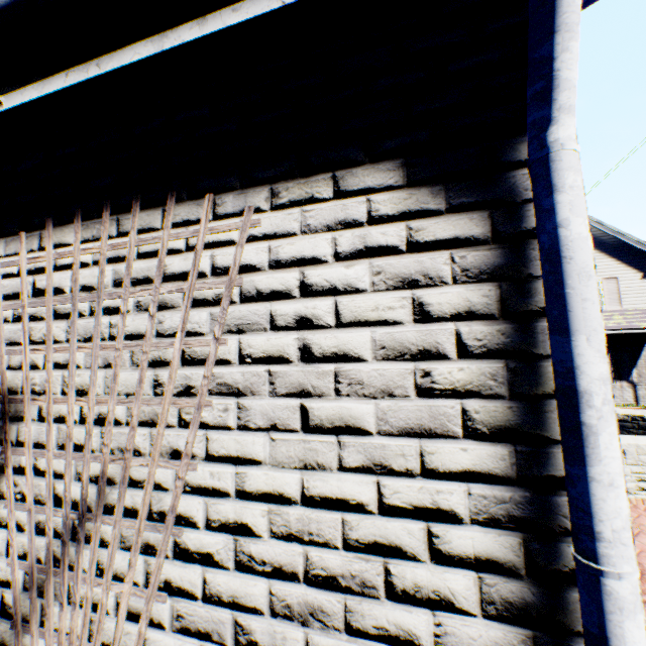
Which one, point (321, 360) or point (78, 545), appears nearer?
point (321, 360)

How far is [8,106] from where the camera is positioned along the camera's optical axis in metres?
1.59

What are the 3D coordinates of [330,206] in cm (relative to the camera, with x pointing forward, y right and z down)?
(117, 3, -42)

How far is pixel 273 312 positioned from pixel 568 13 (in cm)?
114

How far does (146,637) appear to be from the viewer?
3.84ft

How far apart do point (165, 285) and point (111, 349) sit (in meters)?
0.36

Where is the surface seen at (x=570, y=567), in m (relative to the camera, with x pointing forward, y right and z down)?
(0.84, 0.64, 0.64)

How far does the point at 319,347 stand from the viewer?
1.12 metres

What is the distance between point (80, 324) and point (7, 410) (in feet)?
1.77

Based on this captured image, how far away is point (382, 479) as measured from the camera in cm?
100

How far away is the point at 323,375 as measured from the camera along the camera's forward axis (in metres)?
1.10

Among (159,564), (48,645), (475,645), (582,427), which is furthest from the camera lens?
(48,645)

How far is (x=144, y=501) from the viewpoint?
1.21m

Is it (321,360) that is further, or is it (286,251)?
(286,251)

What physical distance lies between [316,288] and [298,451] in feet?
1.86

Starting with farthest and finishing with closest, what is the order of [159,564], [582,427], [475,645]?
[159,564] → [475,645] → [582,427]

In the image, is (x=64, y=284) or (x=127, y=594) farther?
(x=64, y=284)

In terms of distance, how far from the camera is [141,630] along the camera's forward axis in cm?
115

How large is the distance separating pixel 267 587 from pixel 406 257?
1.18 m

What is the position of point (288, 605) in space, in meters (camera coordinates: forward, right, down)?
(1.04, -0.11, 0.91)

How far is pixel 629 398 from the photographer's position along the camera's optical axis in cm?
1477

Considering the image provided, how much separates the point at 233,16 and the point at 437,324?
4.51ft

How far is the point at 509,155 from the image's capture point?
1.02m
